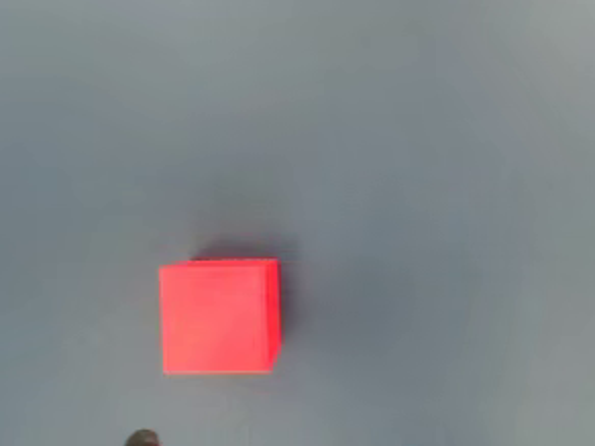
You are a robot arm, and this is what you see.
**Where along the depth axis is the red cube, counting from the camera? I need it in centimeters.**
15.3 centimetres

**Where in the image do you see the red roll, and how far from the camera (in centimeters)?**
red roll not found

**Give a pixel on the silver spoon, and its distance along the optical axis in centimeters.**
not visible

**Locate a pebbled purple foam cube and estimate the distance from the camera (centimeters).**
not in view

